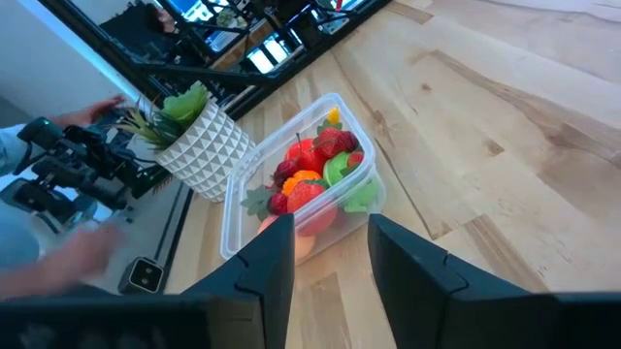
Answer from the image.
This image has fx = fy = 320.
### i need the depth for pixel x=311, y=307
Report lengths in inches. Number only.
10.8

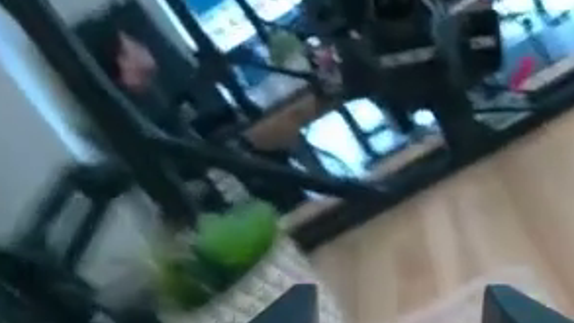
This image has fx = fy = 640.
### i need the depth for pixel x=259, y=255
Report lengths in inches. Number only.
21.4

